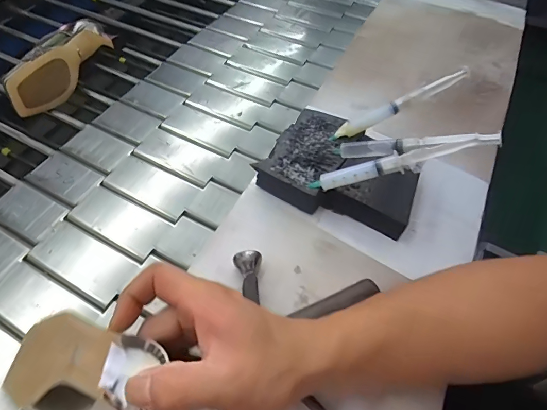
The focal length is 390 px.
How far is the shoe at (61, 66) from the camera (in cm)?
63.5
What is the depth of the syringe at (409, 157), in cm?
38.3
